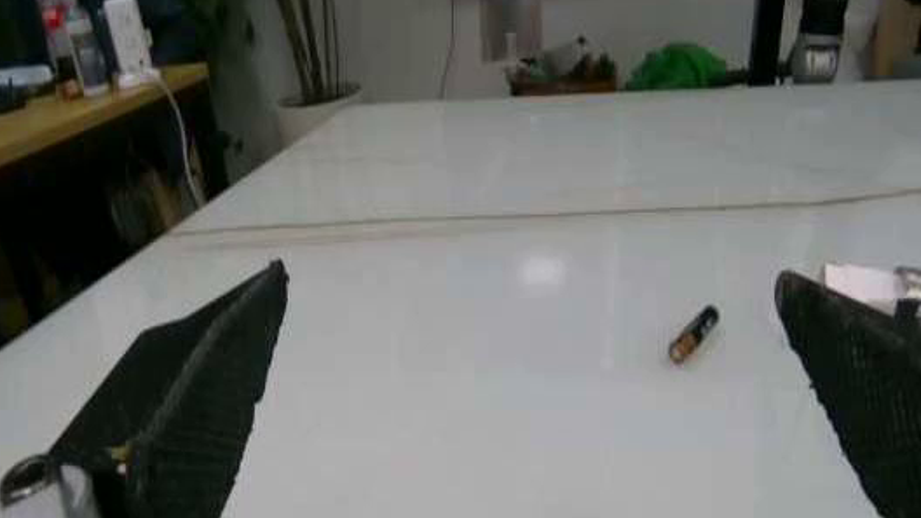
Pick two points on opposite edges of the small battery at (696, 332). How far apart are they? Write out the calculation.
True size ~ 3.5 cm
Endpoints: (671, 359), (717, 311)
Size in pixels = sqrt((717 - 671)**2 + (359 - 311)**2) = 66 px
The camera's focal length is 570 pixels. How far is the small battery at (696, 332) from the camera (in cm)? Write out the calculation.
Depth = focal length * true size / size in pixels = 570 * 3.5 / 66 = 30.2 cm
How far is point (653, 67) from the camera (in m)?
1.904
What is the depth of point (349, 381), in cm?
31.8
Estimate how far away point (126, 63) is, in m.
1.385
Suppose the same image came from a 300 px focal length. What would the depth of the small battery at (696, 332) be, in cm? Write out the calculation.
Depth = focal length * true size / size in pixels = 300 * 3.5 / 66 = 15.9 cm
